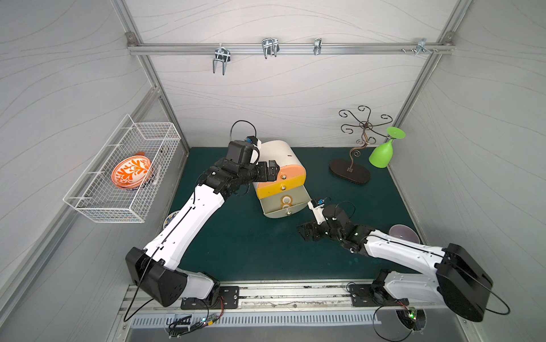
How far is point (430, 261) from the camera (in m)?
0.460
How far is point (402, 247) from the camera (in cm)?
52.2
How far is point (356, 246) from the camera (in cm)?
61.0
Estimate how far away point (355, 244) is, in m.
0.613
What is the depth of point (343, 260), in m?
0.838
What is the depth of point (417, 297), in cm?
55.8
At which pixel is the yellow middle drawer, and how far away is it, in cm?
(264, 191), 89.6 cm
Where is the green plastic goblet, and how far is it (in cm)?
(381, 157), 88.8 cm
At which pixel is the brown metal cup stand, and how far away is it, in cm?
(351, 171), 111.4 cm
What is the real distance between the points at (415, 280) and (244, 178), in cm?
54.0
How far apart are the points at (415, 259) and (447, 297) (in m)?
0.084
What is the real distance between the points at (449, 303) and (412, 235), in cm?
44.8
